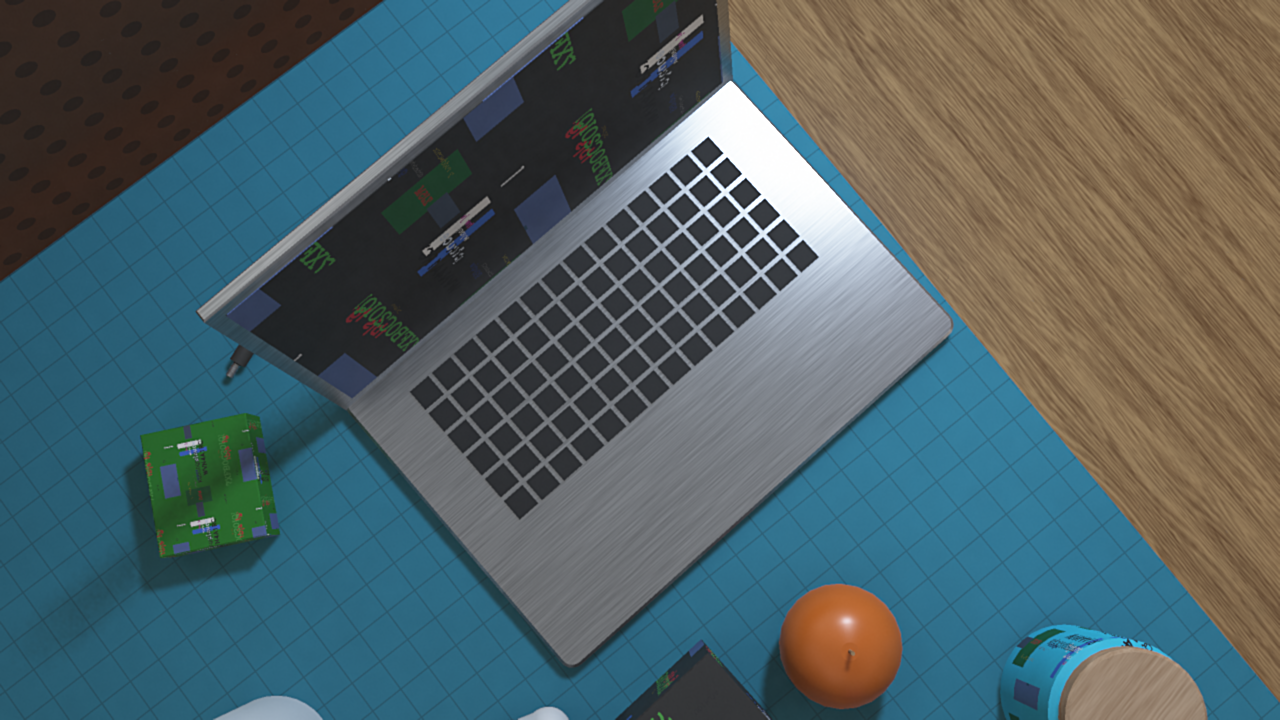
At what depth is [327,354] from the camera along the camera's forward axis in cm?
72.1

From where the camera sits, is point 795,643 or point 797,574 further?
point 797,574

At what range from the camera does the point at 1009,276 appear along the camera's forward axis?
1607mm

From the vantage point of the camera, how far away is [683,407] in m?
0.802

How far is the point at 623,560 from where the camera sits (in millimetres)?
789

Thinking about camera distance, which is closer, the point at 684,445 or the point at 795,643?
the point at 795,643

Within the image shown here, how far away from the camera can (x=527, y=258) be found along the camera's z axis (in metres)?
0.815

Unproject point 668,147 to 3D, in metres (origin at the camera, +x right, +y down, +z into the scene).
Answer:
(0.019, -0.143, 0.825)

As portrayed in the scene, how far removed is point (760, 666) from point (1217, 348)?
1072 mm

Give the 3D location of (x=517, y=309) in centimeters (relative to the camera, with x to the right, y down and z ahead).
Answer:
(-8.1, -3.3, 80.9)

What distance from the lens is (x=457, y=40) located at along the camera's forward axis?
2.778 feet

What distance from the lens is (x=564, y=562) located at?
2.589 feet

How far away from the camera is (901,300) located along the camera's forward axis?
0.812 m

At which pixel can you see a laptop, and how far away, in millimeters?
[590, 311], 809 millimeters

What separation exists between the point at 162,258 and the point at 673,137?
35.5 centimetres

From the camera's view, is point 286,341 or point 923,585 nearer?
point 286,341

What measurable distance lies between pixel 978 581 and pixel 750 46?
3.354 ft

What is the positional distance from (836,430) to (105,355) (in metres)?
0.489
